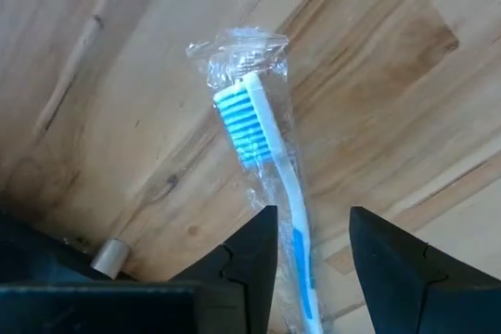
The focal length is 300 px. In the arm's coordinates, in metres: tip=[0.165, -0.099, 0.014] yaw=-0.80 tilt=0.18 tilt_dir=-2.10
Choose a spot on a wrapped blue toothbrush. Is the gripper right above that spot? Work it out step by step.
Wrapped blue toothbrush: pixel (262, 159)
Going straight down, the gripper lands at: (307, 202)
Error right in the picture ~ -0.017 m
Error up in the picture ~ 0.020 m
Picture right, in the arm's axes = (cos(yaw), sin(yaw)) = (cos(-0.80), sin(-0.80)) = (0.697, -0.717)
Picture up, in the arm's axes = (-sin(yaw), cos(yaw)) = (0.717, 0.697)
Move = error right * picture right + error up * picture up = -0.017 * (0.697, -0.717) + 0.020 * (0.717, 0.697) = (0.002, 0.026) m
Goal = tip + move = (0.165, -0.099) + (0.002, 0.026) = (0.167, -0.073) m
Length of the move = sqrt(0.002**2 + 0.026**2) = 0.026 m
Lined up (within 0.02 m)? 0.026 >= 0.02, so no
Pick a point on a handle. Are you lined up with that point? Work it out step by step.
Handle: pixel (300, 255)
Going straight down, the gripper lands at: (307, 202)
Error right in the picture ~ -0.002 m
Error up in the picture ~ -0.030 m
Picture right, in the arm's axes = (cos(yaw), sin(yaw)) = (cos(-0.80), sin(-0.80)) = (0.697, -0.717)
Picture up, in the arm's axes = (-sin(yaw), cos(yaw)) = (0.717, 0.697)
Move = error right * picture right + error up * picture up = -0.002 * (0.697, -0.717) + (-0.030) * (0.717, 0.697) = (-0.023, -0.019) m
Goal = tip + move = (0.165, -0.099) + (-0.023, -0.019) = (0.142, -0.118) m
Length of the move = sqrt((-0.023)**2 + (-0.019)**2) = 0.030 m
Lined up (within 0.02 m)? 0.030 >= 0.02, so no
